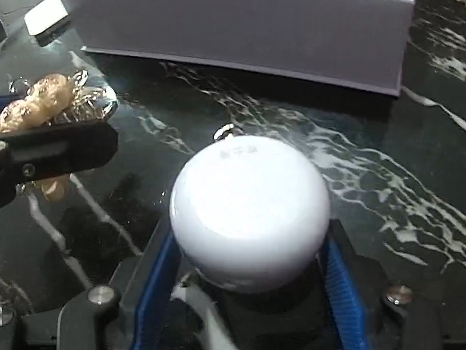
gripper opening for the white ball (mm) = 48
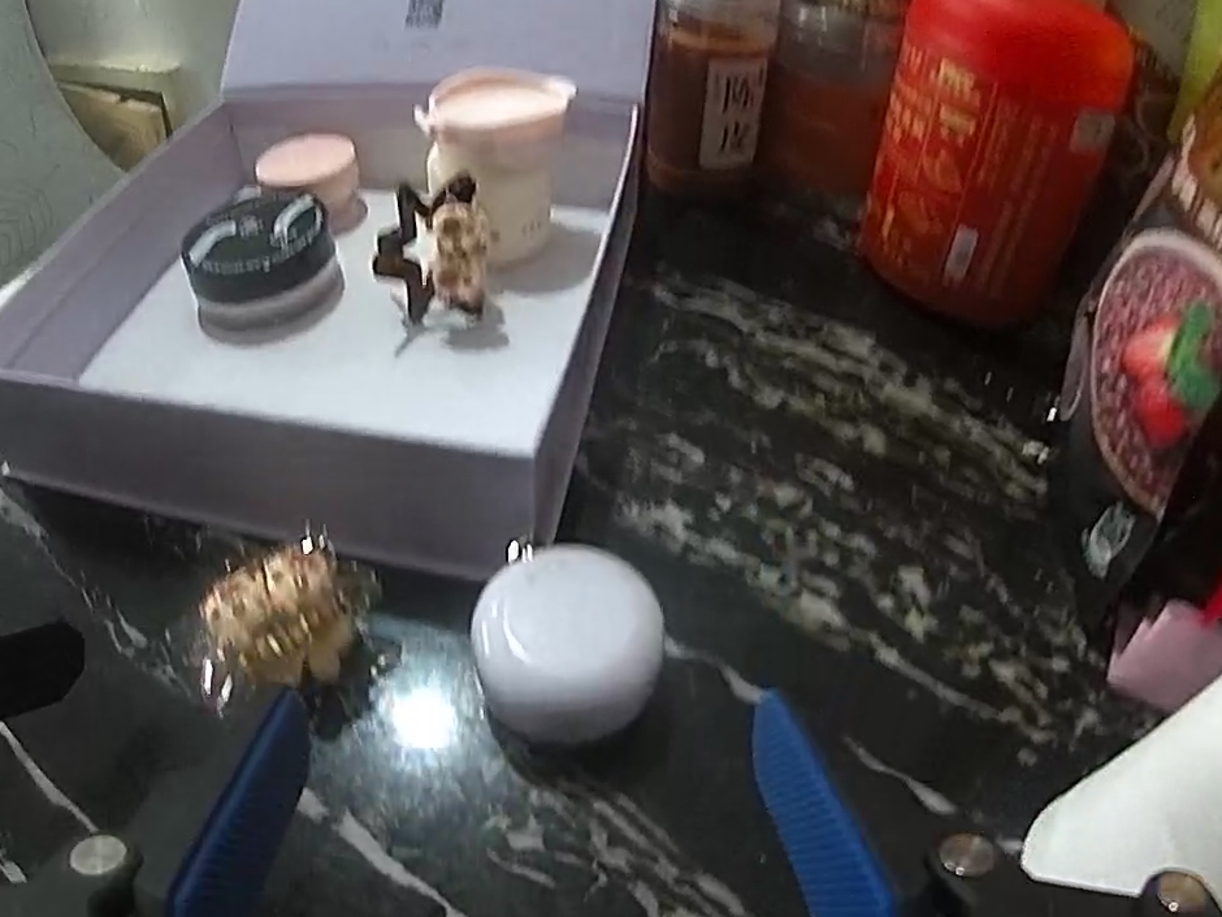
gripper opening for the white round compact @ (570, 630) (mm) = 48
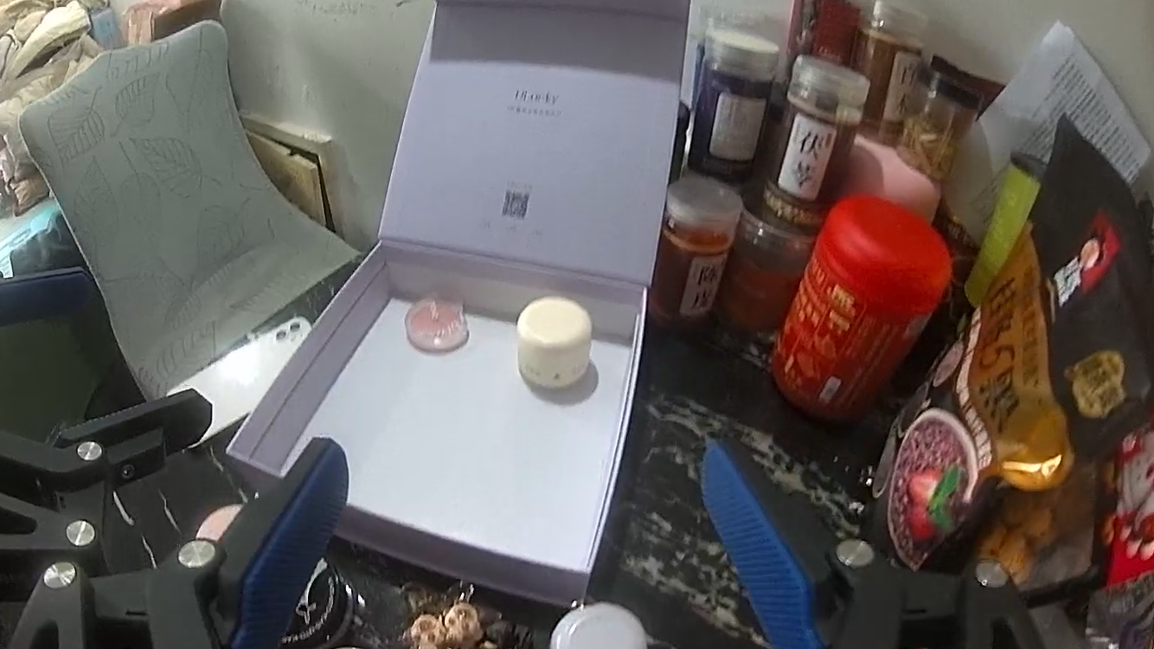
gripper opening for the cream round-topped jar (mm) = 51
